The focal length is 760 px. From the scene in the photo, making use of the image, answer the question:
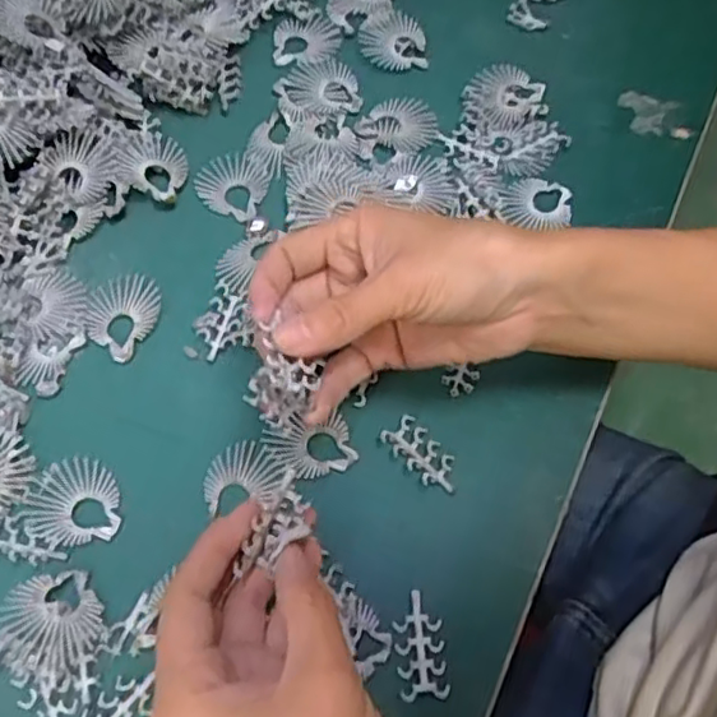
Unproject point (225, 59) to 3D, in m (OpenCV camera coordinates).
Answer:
(-0.079, -0.177, 0.451)

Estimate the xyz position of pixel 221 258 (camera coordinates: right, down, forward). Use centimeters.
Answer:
(-7.4, -5.4, 41.0)

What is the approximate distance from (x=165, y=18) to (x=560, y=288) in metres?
0.31

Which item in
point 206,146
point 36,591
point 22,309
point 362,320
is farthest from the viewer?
point 206,146

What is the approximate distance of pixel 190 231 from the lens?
41.6cm

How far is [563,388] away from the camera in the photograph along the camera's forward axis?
1.244ft

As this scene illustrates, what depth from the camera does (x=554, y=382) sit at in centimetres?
38.0

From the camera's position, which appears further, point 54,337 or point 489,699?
point 54,337

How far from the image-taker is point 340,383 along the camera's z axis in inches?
12.67

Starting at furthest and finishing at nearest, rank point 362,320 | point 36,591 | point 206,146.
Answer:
point 206,146 > point 36,591 > point 362,320

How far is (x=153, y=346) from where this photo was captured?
0.39m

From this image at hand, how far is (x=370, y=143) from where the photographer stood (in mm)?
444

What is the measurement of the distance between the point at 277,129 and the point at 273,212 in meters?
0.06

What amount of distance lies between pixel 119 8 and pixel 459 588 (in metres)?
0.36

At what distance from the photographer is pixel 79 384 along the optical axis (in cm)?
37.9

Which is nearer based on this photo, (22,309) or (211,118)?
(22,309)

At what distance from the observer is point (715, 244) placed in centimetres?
33.1

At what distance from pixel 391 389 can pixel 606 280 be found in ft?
0.39

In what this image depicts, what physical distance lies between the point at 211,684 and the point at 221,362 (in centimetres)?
18.2

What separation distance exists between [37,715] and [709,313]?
32.7 cm

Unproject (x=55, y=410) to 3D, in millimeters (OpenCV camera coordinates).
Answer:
(-148, 25, 373)

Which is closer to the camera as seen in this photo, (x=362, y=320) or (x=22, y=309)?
(x=362, y=320)

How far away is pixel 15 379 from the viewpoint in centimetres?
37.5
